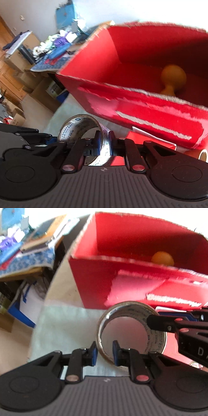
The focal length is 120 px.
line length the open red cardboard box located at (96, 283) to the pale cloth located at (65, 330) - 0.112 m
the open red cardboard box located at (96, 283) depth (from camera) - 0.169 m
shallower of the point at (94, 280) and the point at (35, 316) - the point at (94, 280)
Distance (the point at (156, 369), the point at (154, 268)) - 0.110 m
the point at (156, 369) depth from viewpoint - 0.068 m
camera range to the pale cloth located at (65, 330) - 0.222 m
